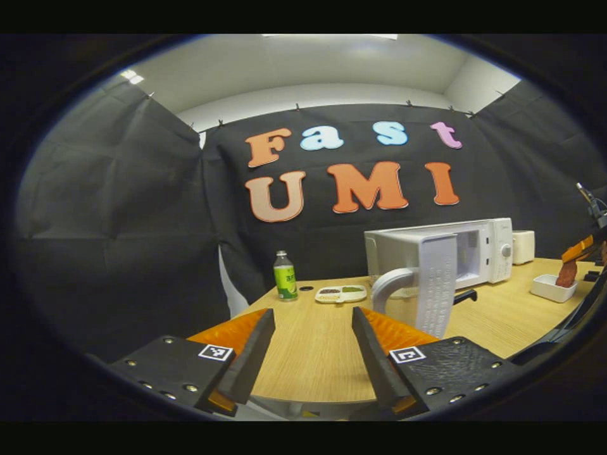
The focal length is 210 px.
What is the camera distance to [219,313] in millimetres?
966

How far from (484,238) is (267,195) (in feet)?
3.226

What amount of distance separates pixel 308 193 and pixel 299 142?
1.117ft

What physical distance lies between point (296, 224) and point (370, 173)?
0.475m

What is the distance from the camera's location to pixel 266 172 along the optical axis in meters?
1.055

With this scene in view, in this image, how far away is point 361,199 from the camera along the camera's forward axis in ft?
3.113

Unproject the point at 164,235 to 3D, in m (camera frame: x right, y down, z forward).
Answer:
(-0.620, 0.037, 0.748)

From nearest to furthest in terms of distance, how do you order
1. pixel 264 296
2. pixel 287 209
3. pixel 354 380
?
pixel 354 380
pixel 264 296
pixel 287 209

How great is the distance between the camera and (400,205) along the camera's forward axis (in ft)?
3.004

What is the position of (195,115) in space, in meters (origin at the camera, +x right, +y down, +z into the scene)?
(-0.901, -1.060, 1.266)

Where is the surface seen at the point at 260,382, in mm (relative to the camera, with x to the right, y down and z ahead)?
(-71, 274, 222)

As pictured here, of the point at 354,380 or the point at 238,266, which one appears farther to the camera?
the point at 238,266

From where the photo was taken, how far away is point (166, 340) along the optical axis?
71 mm

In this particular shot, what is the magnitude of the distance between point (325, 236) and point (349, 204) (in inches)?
8.42

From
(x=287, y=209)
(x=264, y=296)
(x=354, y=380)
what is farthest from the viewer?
(x=287, y=209)

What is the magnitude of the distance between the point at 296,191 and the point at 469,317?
93.1 centimetres

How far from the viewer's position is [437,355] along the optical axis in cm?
5.9

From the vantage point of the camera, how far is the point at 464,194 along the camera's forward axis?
2.808ft

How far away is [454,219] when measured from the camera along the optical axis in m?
0.862

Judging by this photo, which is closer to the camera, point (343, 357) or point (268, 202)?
point (343, 357)

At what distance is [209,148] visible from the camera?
1.126 metres

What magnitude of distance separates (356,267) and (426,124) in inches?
41.87
